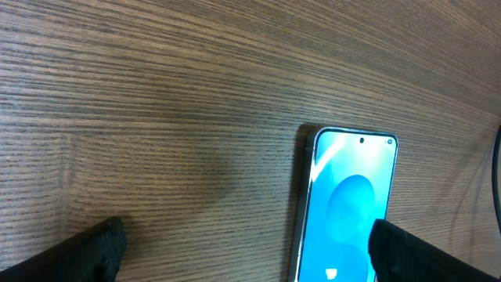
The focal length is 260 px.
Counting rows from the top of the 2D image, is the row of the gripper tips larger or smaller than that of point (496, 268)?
smaller

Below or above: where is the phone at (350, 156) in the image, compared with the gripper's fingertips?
above

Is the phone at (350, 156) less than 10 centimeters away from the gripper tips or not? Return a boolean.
true

